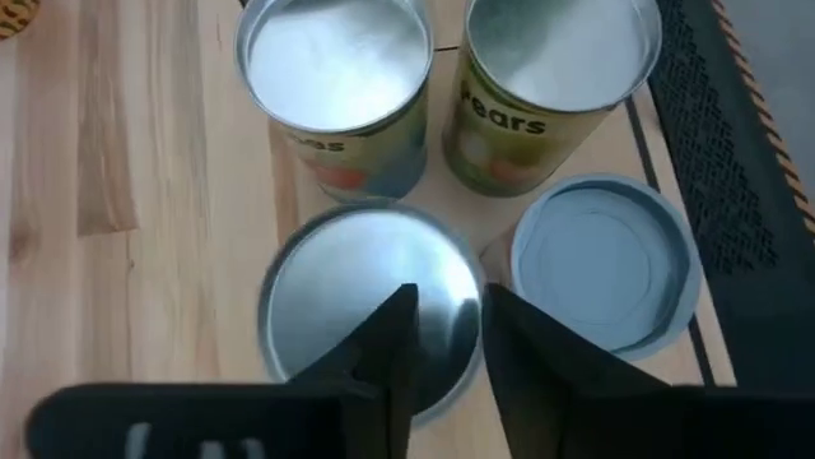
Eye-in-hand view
After turning this image a quarter turn counterclockwise, is the pale blue-topped can @ (605, 260) below or above the silvery-topped can @ (363, 287)?
Answer:
above
Would the silvery-topped can @ (363, 287) have to shift left in the image to move horizontally toward the pale blue-topped can @ (605, 260)?
Answer:
no
